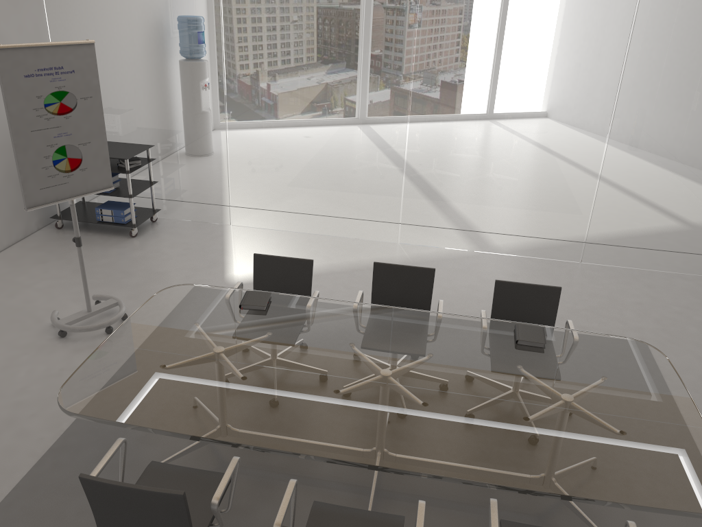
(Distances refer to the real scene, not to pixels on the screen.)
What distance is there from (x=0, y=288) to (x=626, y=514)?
16.6 ft

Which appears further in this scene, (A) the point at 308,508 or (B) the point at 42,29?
(B) the point at 42,29

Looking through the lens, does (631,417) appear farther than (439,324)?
No

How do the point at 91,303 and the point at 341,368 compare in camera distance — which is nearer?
the point at 341,368

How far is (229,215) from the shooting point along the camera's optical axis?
6.73 m

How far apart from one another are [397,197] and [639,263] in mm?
2532

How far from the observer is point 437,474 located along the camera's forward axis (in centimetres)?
249

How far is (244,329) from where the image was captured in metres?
3.44

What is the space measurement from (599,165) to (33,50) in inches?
190

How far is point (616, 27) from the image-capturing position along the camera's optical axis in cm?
531

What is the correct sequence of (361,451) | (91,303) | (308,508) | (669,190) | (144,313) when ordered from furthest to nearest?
1. (669,190)
2. (91,303)
3. (144,313)
4. (308,508)
5. (361,451)

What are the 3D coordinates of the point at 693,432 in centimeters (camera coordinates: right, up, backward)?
(157, -78, -279)

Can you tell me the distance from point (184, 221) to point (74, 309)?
2049 millimetres

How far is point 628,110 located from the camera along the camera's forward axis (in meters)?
5.57

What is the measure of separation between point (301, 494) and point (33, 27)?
211 inches

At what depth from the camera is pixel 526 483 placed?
2463 millimetres

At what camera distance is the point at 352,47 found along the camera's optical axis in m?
5.77

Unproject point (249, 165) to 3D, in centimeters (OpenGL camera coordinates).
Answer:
(-108, 104, -644)

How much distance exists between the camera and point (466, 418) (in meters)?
2.82

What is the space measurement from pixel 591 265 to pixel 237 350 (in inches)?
168

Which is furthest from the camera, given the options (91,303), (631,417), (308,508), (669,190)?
(669,190)

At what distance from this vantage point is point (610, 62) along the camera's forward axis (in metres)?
5.43

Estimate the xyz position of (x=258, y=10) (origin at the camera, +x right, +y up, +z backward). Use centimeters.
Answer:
(-88, 240, -578)
